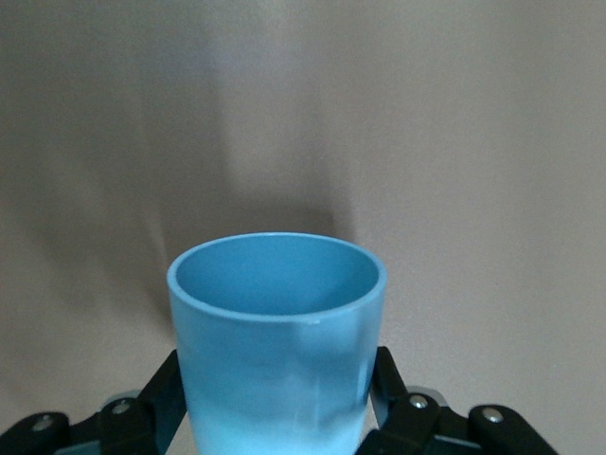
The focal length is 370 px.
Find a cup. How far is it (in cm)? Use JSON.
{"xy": [259, 357], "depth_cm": 10.8}
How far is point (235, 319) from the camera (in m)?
0.105
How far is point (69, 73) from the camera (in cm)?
15.5
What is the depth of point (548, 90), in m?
0.182
